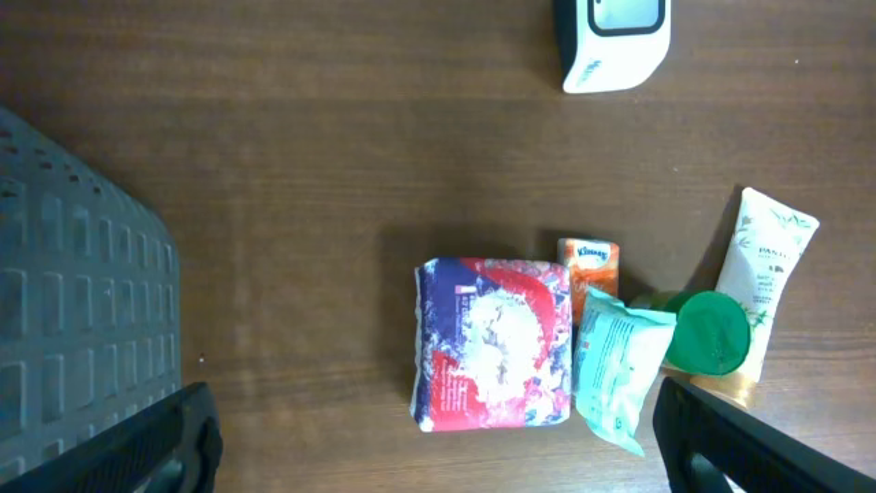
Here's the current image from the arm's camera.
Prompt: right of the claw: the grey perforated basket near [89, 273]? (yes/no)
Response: No

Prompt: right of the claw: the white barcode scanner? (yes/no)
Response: Yes

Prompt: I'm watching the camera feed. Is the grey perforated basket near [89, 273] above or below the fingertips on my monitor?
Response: Above

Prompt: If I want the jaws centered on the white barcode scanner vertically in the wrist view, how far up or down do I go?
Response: 7.1 cm up

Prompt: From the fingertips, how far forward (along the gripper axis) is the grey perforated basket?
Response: Around 14.0 cm

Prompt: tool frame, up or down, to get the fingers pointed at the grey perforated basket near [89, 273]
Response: Down

